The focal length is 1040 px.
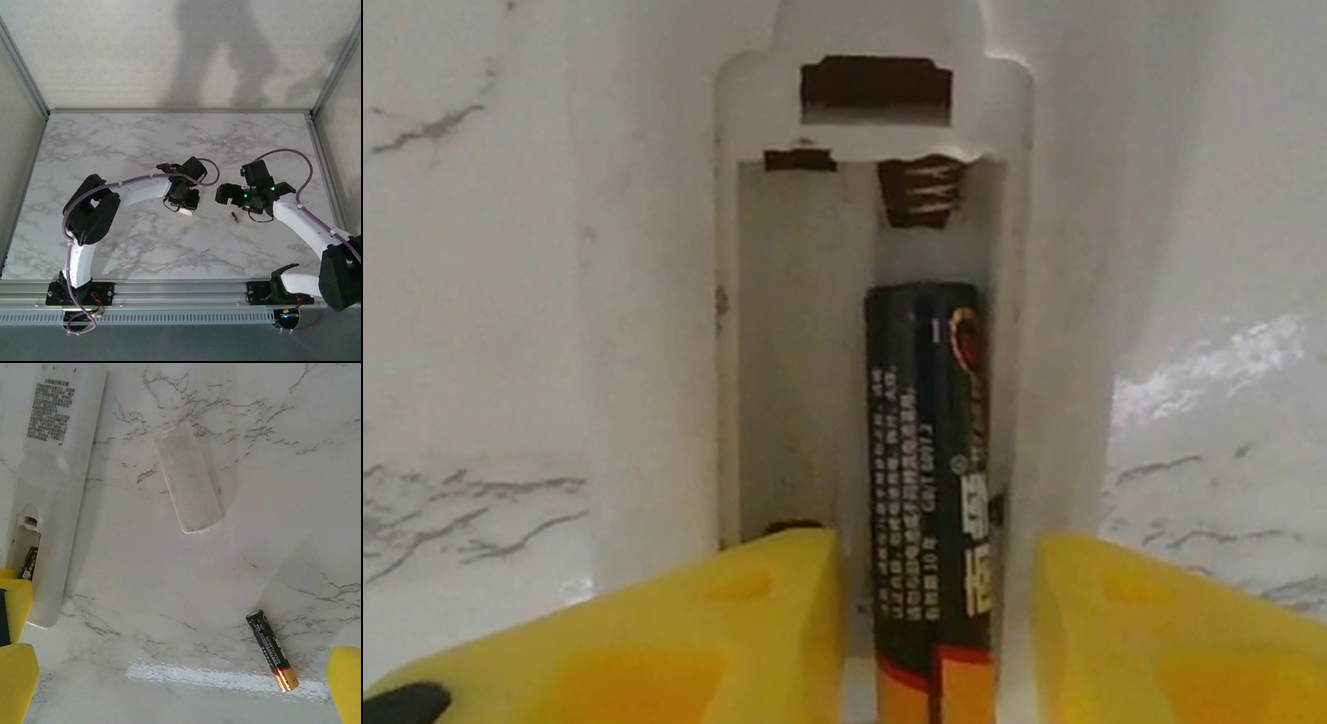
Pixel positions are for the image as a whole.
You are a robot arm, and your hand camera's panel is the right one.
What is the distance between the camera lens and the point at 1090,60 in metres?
0.080

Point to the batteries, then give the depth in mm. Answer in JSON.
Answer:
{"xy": [931, 482], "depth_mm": 89}

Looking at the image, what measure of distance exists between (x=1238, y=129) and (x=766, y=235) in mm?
53

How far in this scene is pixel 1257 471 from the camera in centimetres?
12.0

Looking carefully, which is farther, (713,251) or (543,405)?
(543,405)

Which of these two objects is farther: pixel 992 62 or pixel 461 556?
pixel 461 556

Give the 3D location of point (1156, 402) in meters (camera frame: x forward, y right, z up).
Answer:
(0.115, 0.035, -0.004)

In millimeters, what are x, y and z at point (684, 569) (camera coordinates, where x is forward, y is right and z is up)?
(85, -12, -16)

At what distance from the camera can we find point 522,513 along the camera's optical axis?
112mm

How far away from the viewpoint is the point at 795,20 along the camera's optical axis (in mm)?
77

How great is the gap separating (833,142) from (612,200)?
0.70 inches

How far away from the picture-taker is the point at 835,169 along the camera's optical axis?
84 millimetres

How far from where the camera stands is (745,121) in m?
0.080

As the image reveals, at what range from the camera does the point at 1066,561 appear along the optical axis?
0.085m

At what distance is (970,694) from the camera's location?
93 mm

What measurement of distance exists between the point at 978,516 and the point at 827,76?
40 millimetres

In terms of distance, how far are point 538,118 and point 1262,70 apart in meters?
0.072
